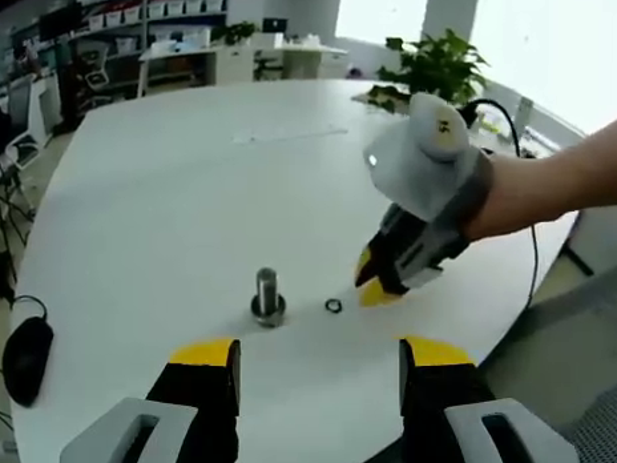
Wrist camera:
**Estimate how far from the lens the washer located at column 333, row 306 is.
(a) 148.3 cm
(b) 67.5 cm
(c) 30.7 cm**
(c)

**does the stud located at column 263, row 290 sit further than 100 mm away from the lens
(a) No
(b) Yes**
(b)

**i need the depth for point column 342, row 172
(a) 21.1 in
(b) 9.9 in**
(a)

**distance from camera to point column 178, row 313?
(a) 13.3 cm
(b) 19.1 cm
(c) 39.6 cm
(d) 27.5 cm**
(d)

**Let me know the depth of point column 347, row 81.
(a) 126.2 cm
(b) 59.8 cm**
(a)

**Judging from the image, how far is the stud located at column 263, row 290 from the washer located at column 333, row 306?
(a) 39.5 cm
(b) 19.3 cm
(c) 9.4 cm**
(c)

